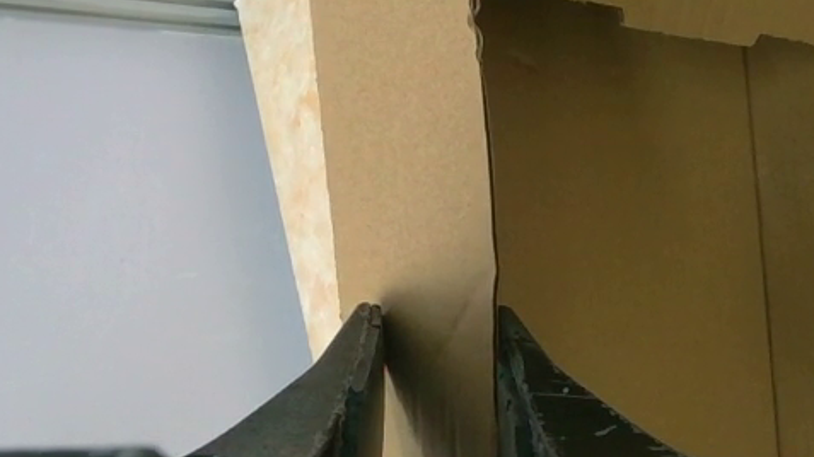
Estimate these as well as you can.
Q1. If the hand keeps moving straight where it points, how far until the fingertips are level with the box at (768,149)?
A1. 11.4 centimetres

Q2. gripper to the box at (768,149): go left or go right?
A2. Right

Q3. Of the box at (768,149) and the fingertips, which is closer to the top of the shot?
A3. The box at (768,149)

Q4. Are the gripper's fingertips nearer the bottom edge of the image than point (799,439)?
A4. No

